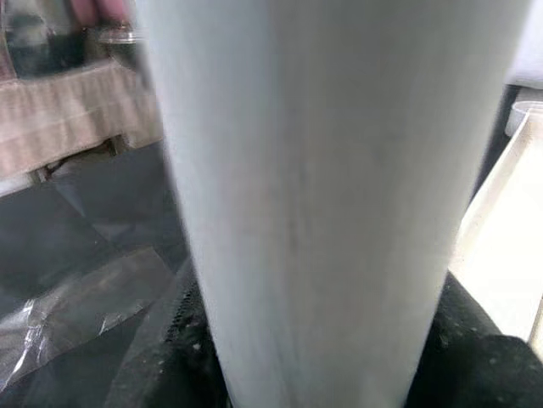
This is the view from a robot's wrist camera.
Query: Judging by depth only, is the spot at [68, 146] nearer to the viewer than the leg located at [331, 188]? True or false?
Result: False.
